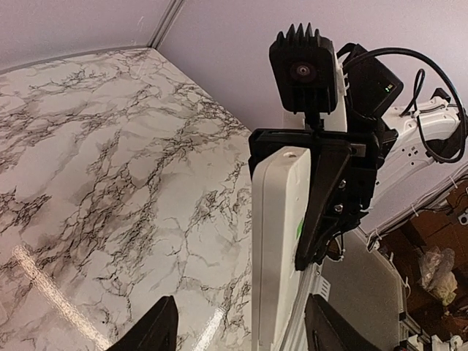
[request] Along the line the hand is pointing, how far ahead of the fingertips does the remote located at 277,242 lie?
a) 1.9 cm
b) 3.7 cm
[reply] a) 1.9 cm
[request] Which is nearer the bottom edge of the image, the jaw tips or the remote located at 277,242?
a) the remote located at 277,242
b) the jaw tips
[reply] b) the jaw tips
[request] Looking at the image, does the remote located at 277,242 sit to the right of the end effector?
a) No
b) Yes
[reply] b) Yes
